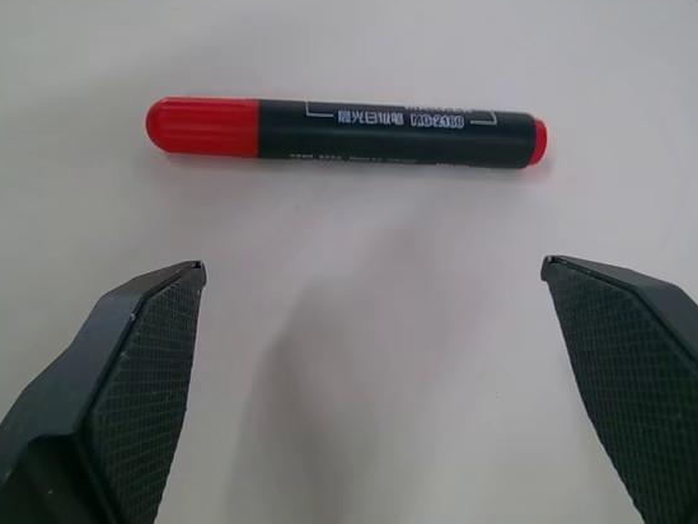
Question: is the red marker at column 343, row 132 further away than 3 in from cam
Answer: yes

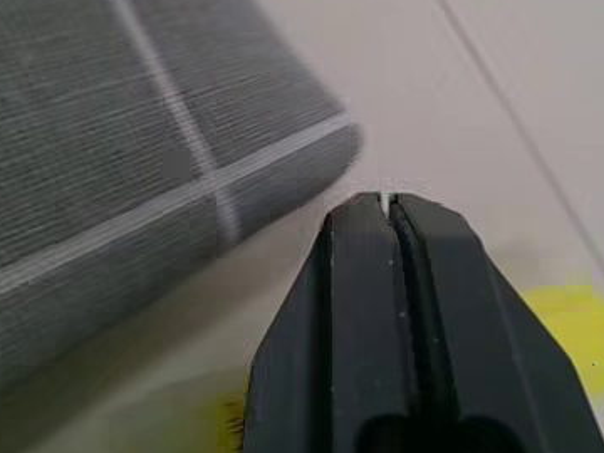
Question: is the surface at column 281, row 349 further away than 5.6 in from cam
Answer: no

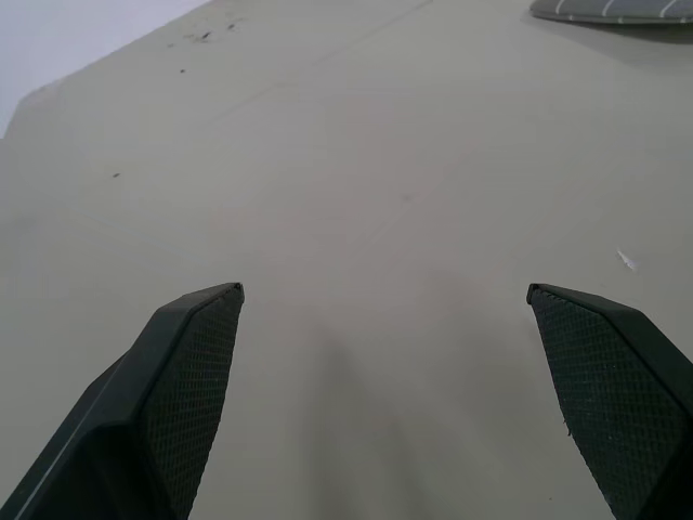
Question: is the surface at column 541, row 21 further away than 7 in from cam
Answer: yes

